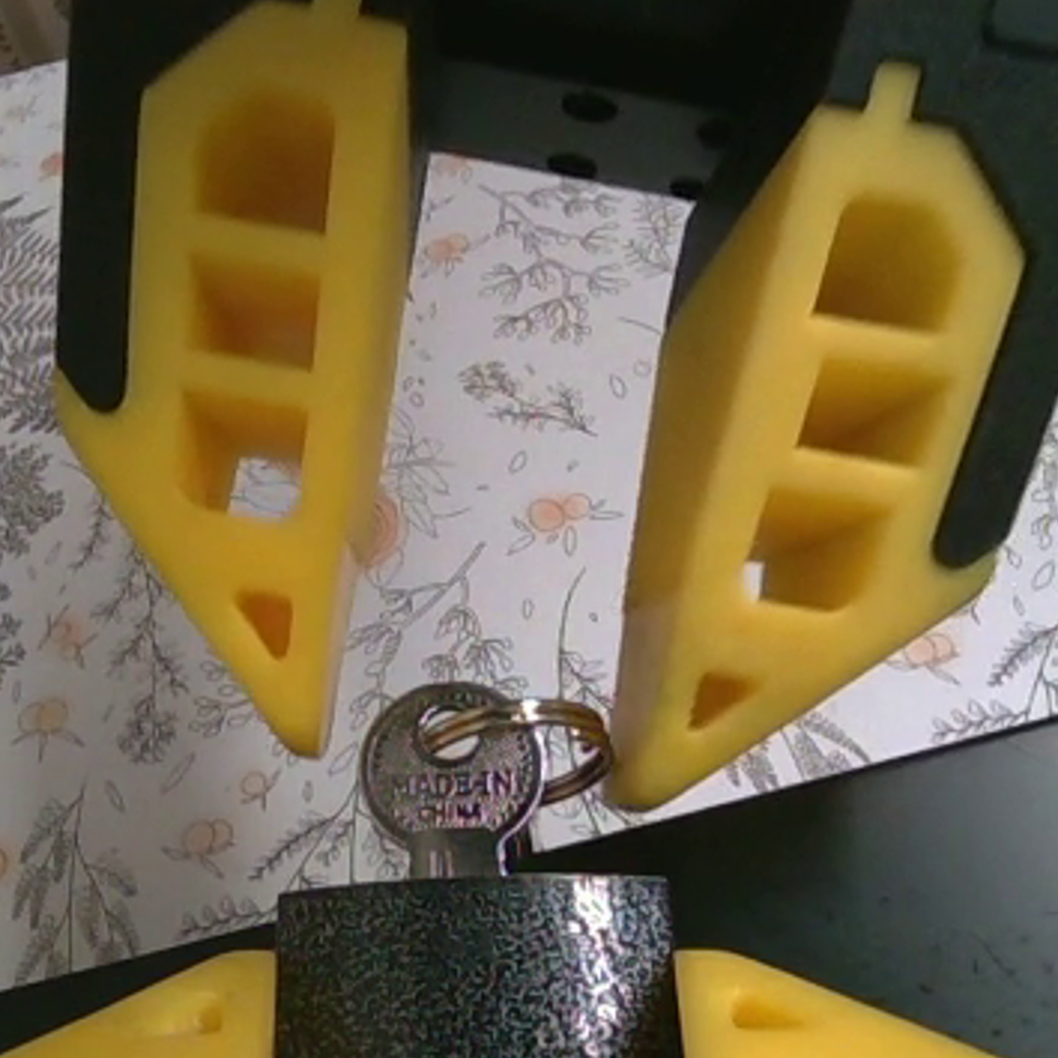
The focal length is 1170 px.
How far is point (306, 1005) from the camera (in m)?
0.085
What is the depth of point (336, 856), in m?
0.306
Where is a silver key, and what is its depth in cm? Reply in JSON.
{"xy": [455, 811], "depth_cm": 10.0}
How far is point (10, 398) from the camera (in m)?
0.432
